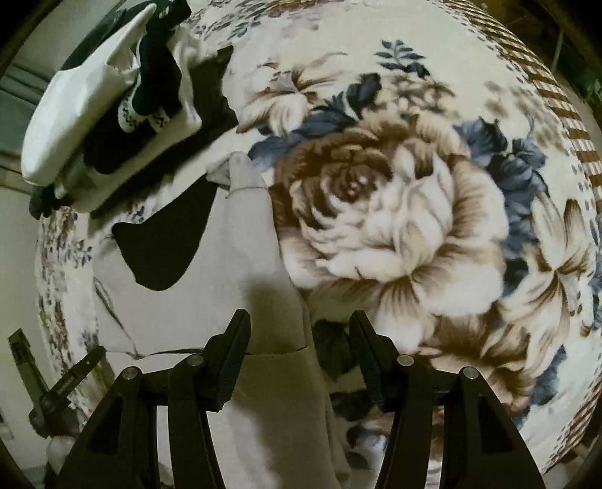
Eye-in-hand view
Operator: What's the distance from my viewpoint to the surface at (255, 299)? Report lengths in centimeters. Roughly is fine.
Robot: 16 centimeters
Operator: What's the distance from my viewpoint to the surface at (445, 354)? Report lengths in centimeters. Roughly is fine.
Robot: 14 centimeters
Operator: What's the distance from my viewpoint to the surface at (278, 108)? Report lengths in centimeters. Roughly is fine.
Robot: 20 centimeters
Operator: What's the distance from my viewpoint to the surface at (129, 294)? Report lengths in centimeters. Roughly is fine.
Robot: 25 centimeters
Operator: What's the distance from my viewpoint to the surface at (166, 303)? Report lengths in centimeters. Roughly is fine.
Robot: 22 centimeters
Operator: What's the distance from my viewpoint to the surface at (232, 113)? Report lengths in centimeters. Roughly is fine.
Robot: 22 centimeters
